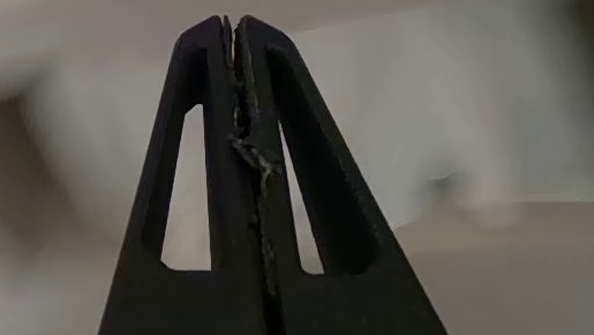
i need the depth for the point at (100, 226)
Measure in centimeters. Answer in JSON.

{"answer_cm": 96.4}

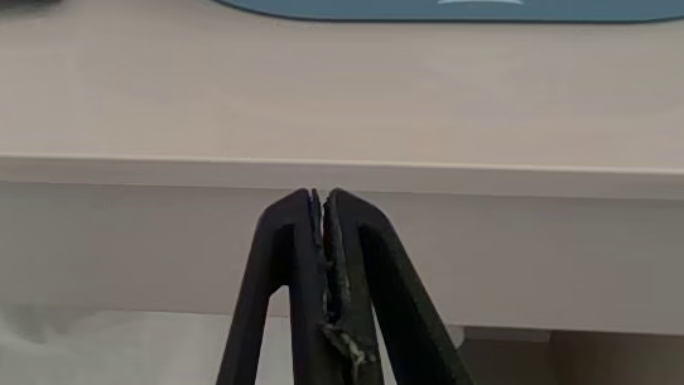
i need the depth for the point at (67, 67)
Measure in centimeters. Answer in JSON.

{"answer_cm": 38.9}

